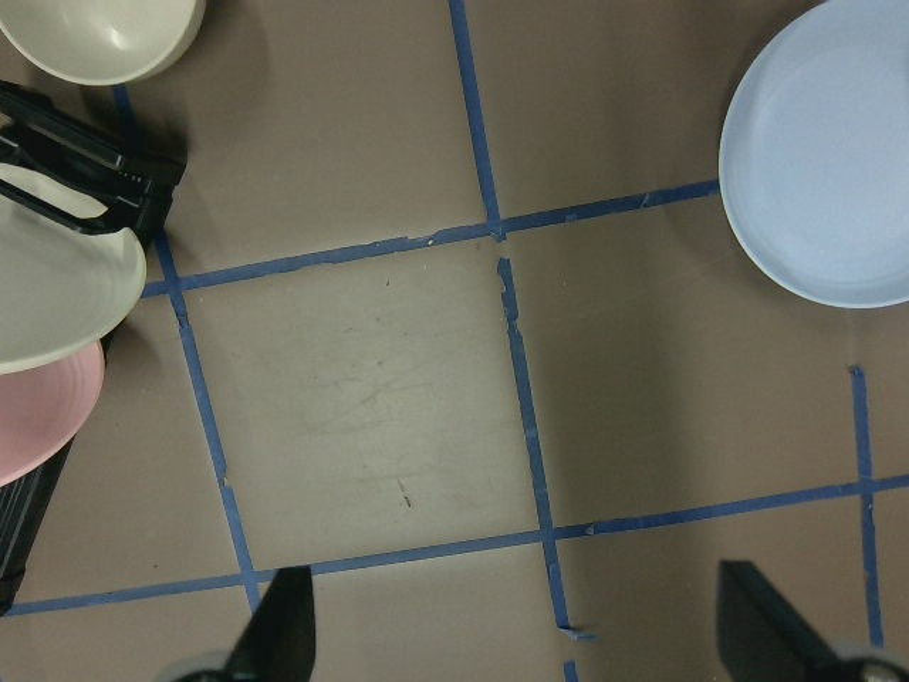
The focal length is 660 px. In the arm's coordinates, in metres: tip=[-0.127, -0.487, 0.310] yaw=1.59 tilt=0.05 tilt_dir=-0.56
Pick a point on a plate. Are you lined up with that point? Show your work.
Plate: pixel (815, 128)
Spot straight below the gripper: (490, 351)
Error right in the image ≈ 0.220 m
Error up in the image ≈ 0.152 m
Image right, in the arm's axes = (cos(yaw), sin(yaw)) = (cos(1.59), sin(1.59)) = (-0.019, 1.000)
Image up, in the arm's axes = (-sin(yaw), cos(yaw)) = (-1.000, -0.019)
Move = error right · image right + error up · image up = 0.220 · (-0.019, 1.000) + 0.152 · (-1.000, -0.019) = (-0.156, 0.217) m
Target = tip + move = (-0.127, -0.487) + (-0.156, 0.217) = (-0.283, -0.270) m
Distance to move = √((-0.156)² + 0.217²) = 0.267 m
Lined up (within 0.02 m)? 0.267 ≥ 0.02, so no
